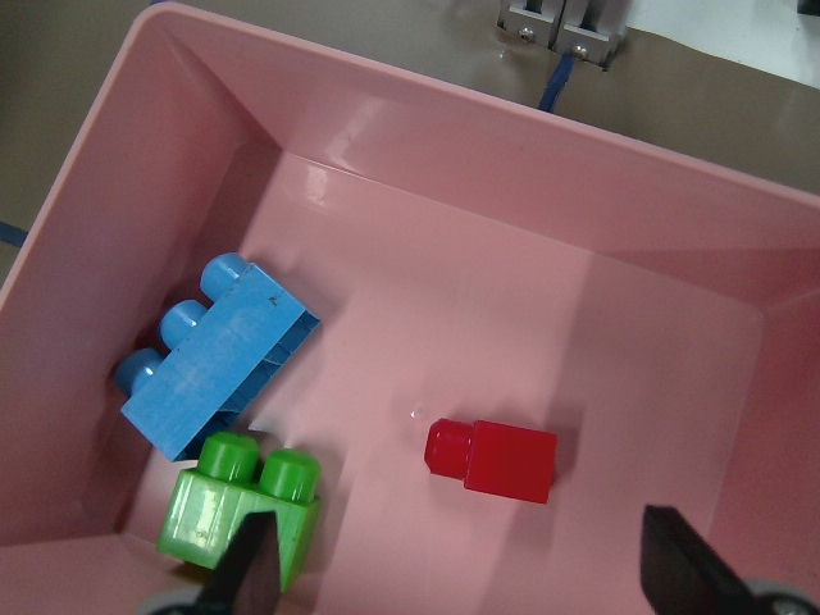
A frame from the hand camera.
In real life, the one that is shorter in length out of the light-blue block located at 232,346 and the red block located at 502,460 is the red block.
To bring the light-blue block located at 232,346 to the horizontal middle of the image, push it to the right.
Left/right direction to push the red block located at 502,460 to the light-blue block located at 232,346: left.
The green block located at 214,493, as compared with the box located at 502,262, is found further to the left in the image.
Sliding the red block located at 502,460 over to the box located at 502,262 would move it in the image in this vertical direction: up.
The answer for where the green block located at 214,493 is vertically in the image relative to the light-blue block located at 232,346 is down.
